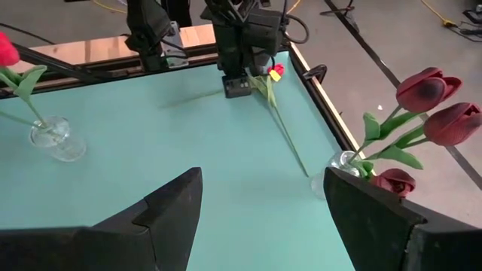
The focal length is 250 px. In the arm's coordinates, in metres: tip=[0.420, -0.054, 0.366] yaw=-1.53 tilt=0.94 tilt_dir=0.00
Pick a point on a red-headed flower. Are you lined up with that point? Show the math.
Red-headed flower: pixel (9, 53)
Where the gripper would land if it went straight down: (238, 264)
Offset right in the image: about -0.248 m
Offset up in the image: about 0.159 m
Image right, in the arm's axes = (cos(yaw), sin(yaw)) = (cos(-1.53), sin(-1.53)) = (0.041, -0.999)
Image up, in the arm's axes = (-sin(yaw), cos(yaw)) = (0.999, 0.041)
Move = offset right * image right + offset up * image up = -0.248 * (0.041, -0.999) + 0.159 * (0.999, 0.041) = (0.149, 0.254) m
New position = tip + move = (0.420, -0.054) + (0.149, 0.254) = (0.569, 0.200) m
Length of the move = sqrt(0.149^2 + 0.254^2) = 0.294 m
Lined up (within 0.02 m)? 0.294 >= 0.02, so no
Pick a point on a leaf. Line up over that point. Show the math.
Leaf: pixel (394, 153)
Where the gripper would land if it went straight down: (238, 264)
Offset right in the image: about 0.168 m
Offset up in the image: about 0.091 m
Image right, in the arm's axes = (cos(yaw), sin(yaw)) = (cos(-1.53), sin(-1.53)) = (0.041, -0.999)
Image up, in the arm's axes = (-sin(yaw), cos(yaw)) = (0.999, 0.041)
Move = offset right * image right + offset up * image up = 0.168 * (0.041, -0.999) + 0.091 * (0.999, 0.041) = (0.098, -0.164) m
New position = tip + move = (0.420, -0.054) + (0.098, -0.164) = (0.518, -0.218) m
Length of the move = sqrt(0.098^2 + (-0.164)^2) = 0.191 m
Lined up before the move (within 0.02 m)? 0.191 >= 0.02, so no
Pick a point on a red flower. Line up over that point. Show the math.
Red flower: pixel (425, 89)
Where the gripper would land if it went straight down: (238, 264)
Offset right in the image: about 0.146 m
Offset up in the image: about 0.103 m
Image right, in the arm's axes = (cos(yaw), sin(yaw)) = (cos(-1.53), sin(-1.53)) = (0.041, -0.999)
Image up, in the arm's axes = (-sin(yaw), cos(yaw)) = (0.999, 0.041)
Move = offset right * image right + offset up * image up = 0.146 * (0.041, -0.999) + 0.103 * (0.999, 0.041) = (0.109, -0.142) m
New position = tip + move = (0.420, -0.054) + (0.109, -0.142) = (0.529, -0.196) m
Length of the move = sqrt(0.109^2 + (-0.142)^2) = 0.179 m
Lined up before the move (within 0.02 m)? 0.179 >= 0.02, so no
